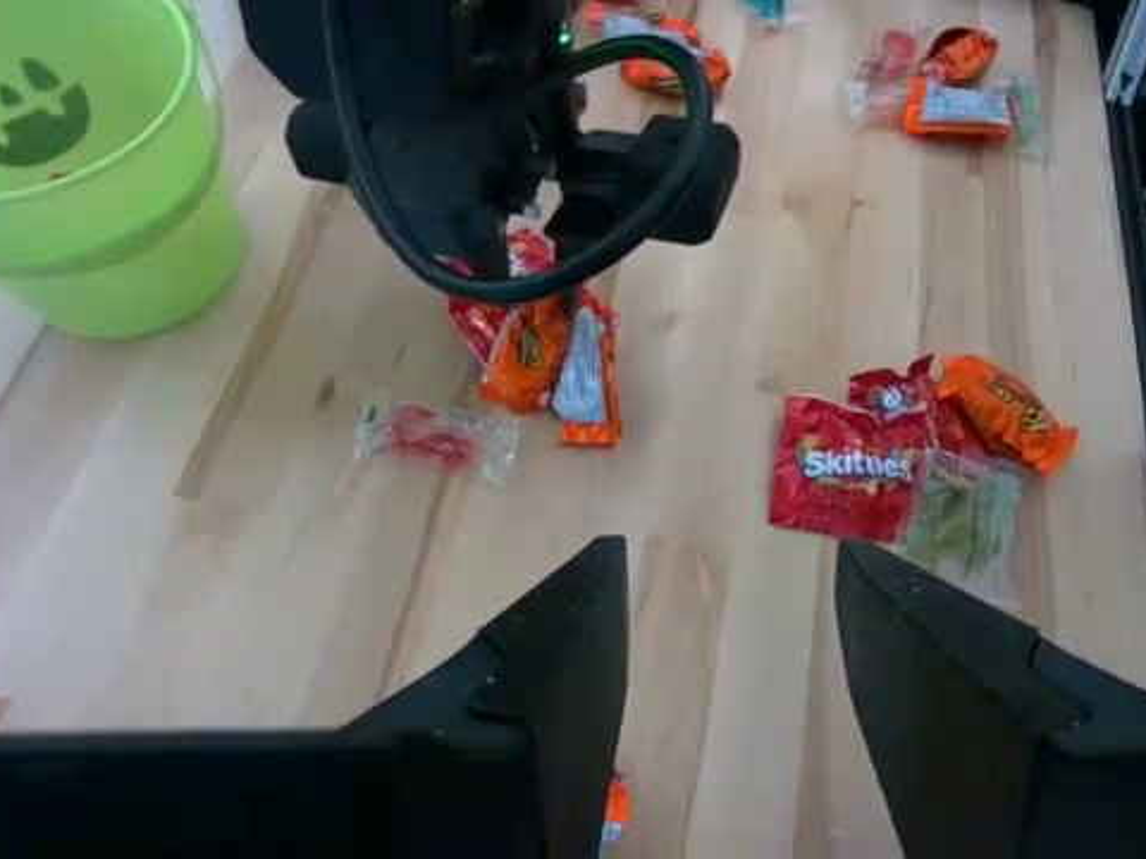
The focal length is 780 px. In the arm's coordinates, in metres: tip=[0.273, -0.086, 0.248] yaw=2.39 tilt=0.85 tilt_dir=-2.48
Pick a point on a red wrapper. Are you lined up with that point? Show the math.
Red wrapper: at (846, 454)
Going straight down, the gripper lands at: (590, 754)
Gap right in the picture ≈ 0.122 m
Gap up in the picture ≈ 0.142 m
Picture right, in the arm's axes = (cos(yaw), sin(yaw)) = (cos(2.39), sin(2.39)) = (-0.731, 0.683)
Picture up, in the arm's axes = (-sin(yaw), cos(yaw)) = (-0.683, -0.731)
Move = gap right × picture right + gap up × picture up = 0.122 × (-0.731, 0.683) + 0.142 × (-0.683, -0.731) = (-0.186, -0.020) m
Target = tip + move = (0.273, -0.086) + (-0.186, -0.020) = (0.087, -0.106) m
Distance to move = √((-0.186)² + (-0.020)²) = 0.187 m
Lined up (within 0.02 m)? 0.187 ≥ 0.02, so no
